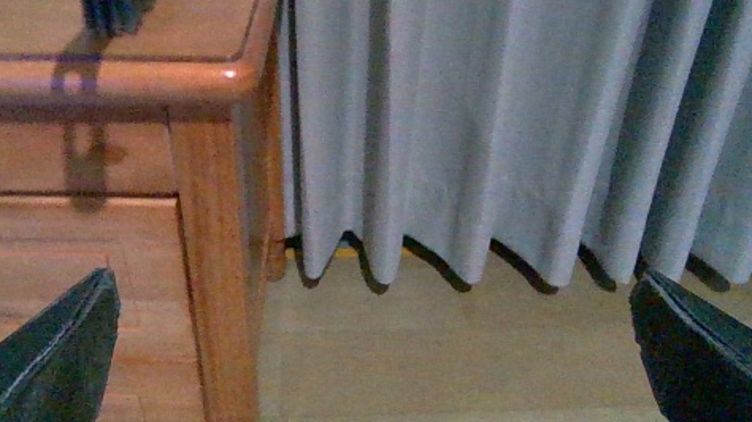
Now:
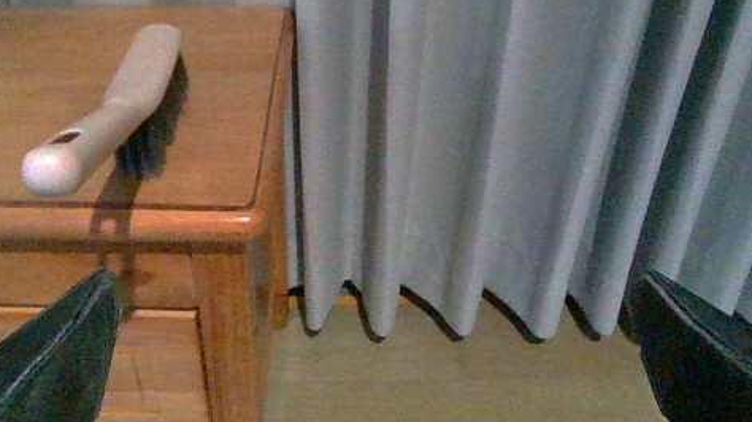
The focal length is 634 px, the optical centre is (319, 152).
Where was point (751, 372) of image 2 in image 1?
on the gripper
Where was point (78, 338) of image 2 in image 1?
on the gripper
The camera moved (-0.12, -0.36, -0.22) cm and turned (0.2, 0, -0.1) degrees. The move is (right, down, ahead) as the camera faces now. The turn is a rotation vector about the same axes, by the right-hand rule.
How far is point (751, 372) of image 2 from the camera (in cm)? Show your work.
In image 1: it moves with the camera, so can't triangulate
Depth by eye ≈ 7.6 cm
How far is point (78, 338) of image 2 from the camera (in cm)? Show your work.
In image 1: it moves with the camera, so can't triangulate
Depth by eye ≈ 8.7 cm
